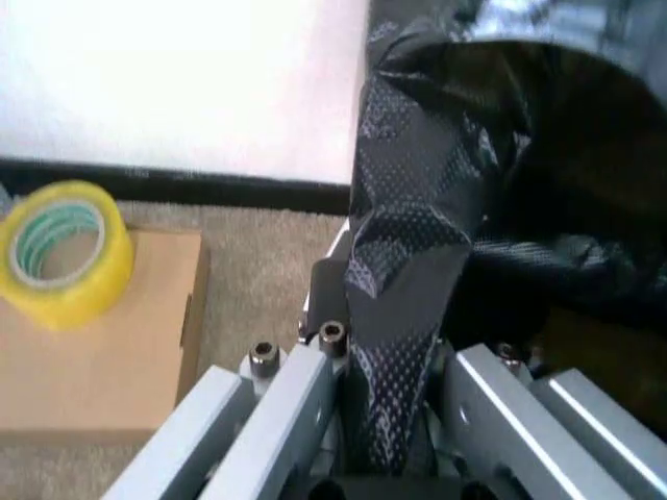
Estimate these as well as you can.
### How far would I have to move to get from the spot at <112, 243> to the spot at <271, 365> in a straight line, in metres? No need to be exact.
0.36 m

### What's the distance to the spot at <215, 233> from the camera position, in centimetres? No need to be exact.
50 cm

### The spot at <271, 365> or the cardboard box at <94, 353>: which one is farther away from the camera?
The cardboard box at <94, 353>

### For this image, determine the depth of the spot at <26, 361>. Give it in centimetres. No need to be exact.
34 cm

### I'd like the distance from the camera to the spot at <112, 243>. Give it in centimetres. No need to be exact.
37 cm

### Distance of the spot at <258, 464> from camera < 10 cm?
Yes

